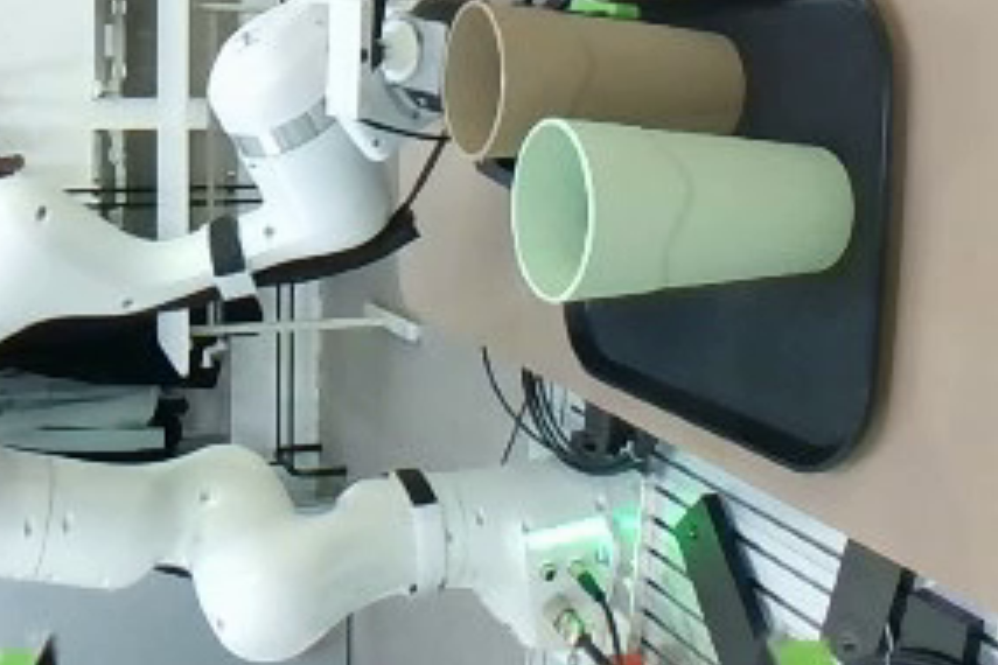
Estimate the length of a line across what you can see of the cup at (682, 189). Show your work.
Actual span: about 7.2 cm
Edge pixels: (682, 134), (682, 285)
Span in pixels = 285 - 134 = 151 px
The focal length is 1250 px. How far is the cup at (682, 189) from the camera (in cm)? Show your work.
Distance = focal length * actual span / span in pixels = 1250 * 7.2 / 151 = 59.6 cm
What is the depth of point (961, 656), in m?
0.703
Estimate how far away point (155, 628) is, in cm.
429.8
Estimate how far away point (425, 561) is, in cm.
111.0
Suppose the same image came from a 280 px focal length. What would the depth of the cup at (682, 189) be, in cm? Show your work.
Distance = focal length * actual span / span in pixels = 280 * 7.2 / 151 = 13.4 cm
